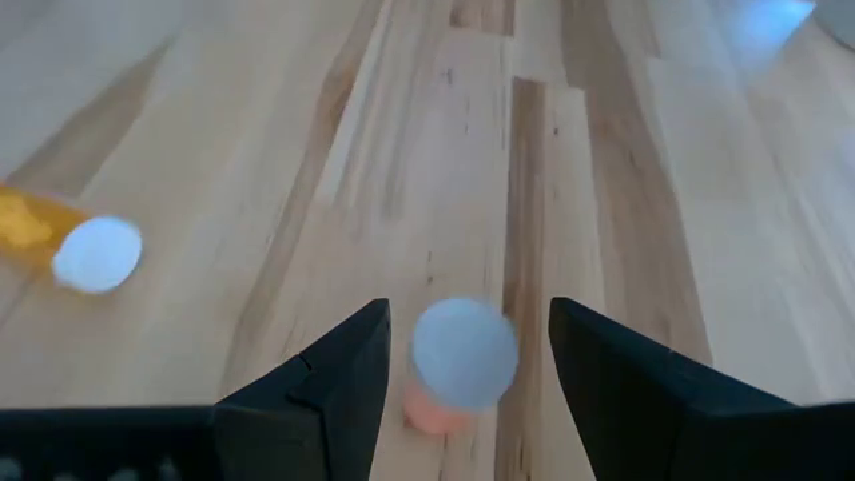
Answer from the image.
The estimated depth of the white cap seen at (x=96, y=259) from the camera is 14.9 cm.
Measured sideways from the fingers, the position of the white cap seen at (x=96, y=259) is 12.9 cm to the left.
